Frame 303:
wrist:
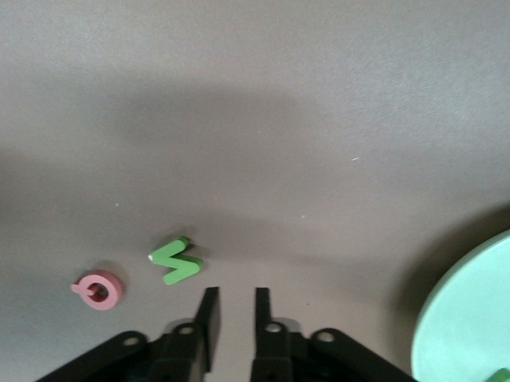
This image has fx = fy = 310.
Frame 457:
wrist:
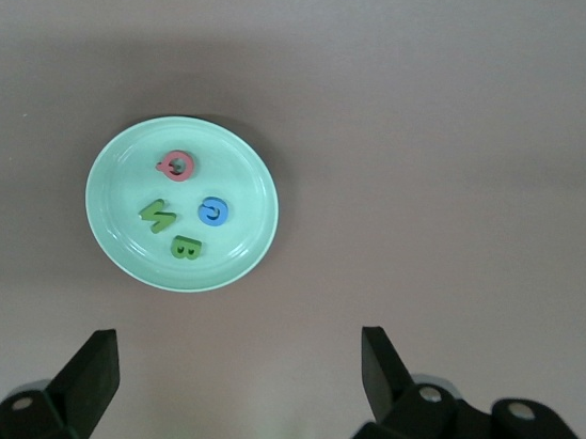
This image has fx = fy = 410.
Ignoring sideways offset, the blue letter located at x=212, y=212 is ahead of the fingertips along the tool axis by 28.4 cm.
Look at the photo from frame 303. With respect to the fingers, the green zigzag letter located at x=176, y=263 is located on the left.
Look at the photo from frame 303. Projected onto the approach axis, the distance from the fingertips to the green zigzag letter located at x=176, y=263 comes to 6.4 cm.
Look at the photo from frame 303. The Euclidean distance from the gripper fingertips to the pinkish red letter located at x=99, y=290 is 14.9 cm.
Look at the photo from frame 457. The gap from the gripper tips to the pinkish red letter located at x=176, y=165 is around 29.2 cm.
